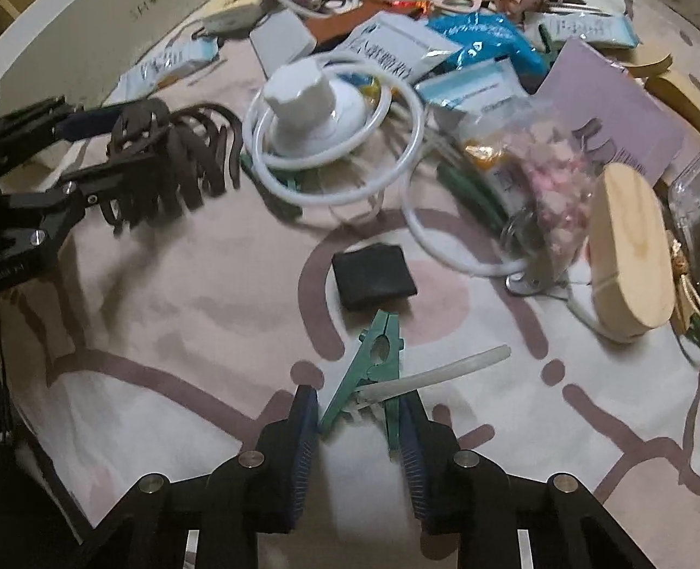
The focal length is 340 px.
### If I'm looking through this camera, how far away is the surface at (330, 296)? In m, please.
0.135

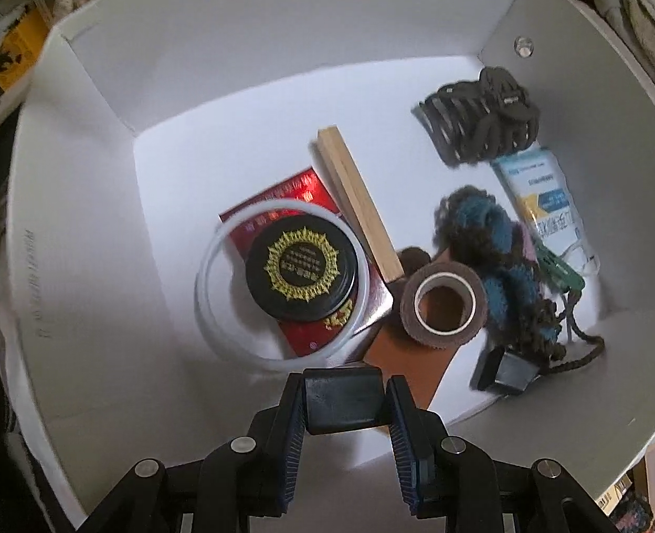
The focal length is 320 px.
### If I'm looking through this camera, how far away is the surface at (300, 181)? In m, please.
0.179

